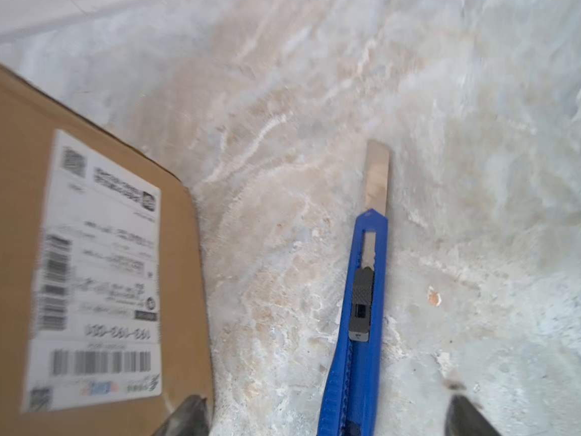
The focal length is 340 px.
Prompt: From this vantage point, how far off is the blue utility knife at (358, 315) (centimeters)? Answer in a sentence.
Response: It's roughly 21.6 centimeters from the lens.

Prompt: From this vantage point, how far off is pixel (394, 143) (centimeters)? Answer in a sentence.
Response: It's roughly 25.4 centimeters from the lens.

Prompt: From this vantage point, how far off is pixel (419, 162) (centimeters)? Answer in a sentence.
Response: It's roughly 24.3 centimeters from the lens.

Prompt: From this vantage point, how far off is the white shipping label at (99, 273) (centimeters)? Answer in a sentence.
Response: It's roughly 19.0 centimeters from the lens.

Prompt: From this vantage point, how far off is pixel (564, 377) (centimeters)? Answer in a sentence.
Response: It's roughly 18.0 centimeters from the lens.

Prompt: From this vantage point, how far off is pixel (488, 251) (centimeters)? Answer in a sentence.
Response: It's roughly 21.1 centimeters from the lens.

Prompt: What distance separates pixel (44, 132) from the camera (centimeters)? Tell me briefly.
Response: Roughly 18.4 centimeters from the viewpoint.

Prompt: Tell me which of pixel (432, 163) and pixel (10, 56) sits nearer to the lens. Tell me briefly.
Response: Should be pixel (432, 163).

